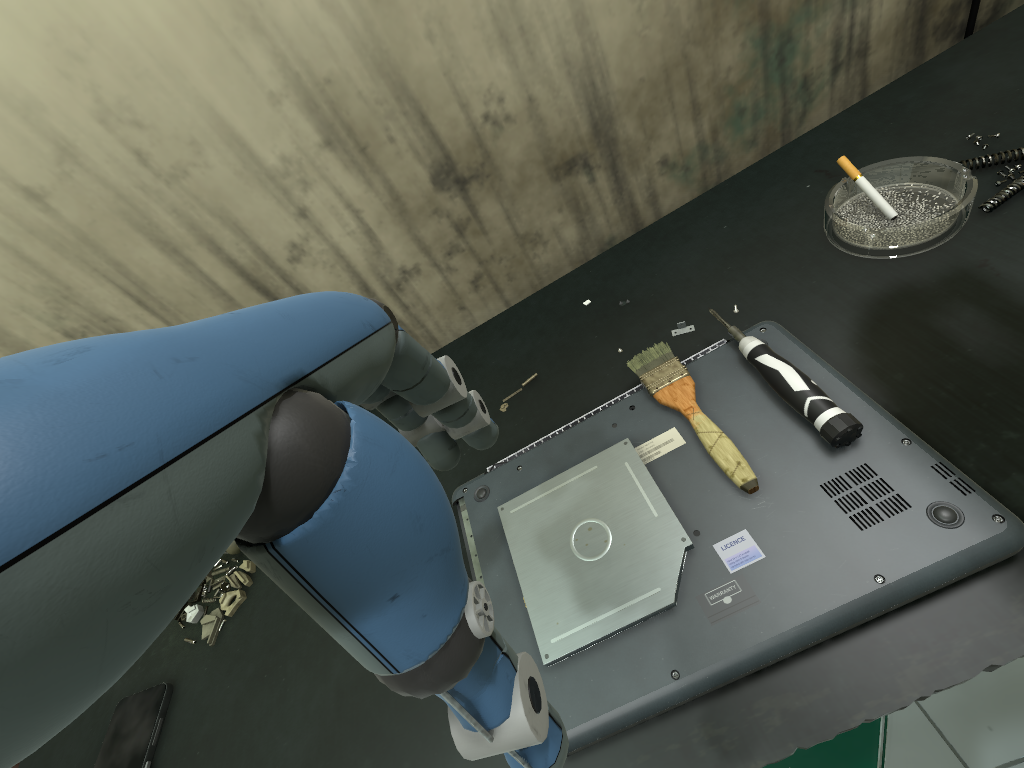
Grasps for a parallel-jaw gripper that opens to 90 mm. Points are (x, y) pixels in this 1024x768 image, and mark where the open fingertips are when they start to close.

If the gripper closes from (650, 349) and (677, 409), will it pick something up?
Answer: No

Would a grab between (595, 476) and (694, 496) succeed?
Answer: No

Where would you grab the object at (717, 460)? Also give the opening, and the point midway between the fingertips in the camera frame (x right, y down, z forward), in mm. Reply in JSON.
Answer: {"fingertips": [[640, 407], [707, 378]], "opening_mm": 61, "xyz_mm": [141, 8, 404]}

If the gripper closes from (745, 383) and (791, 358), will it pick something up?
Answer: Yes

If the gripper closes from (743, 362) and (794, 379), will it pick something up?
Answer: No

